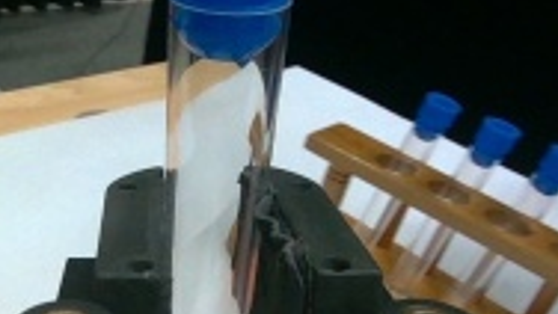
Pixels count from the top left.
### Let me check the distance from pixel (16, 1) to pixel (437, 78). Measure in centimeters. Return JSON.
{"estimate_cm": 176.0}

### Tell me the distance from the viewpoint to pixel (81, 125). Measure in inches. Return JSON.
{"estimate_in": 19.0}

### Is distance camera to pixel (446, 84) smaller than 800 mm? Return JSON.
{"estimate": false}

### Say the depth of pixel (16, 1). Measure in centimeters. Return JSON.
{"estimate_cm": 233.0}

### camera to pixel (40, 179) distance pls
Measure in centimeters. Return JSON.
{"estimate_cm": 40.4}

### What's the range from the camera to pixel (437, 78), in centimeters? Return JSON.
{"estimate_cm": 117.5}

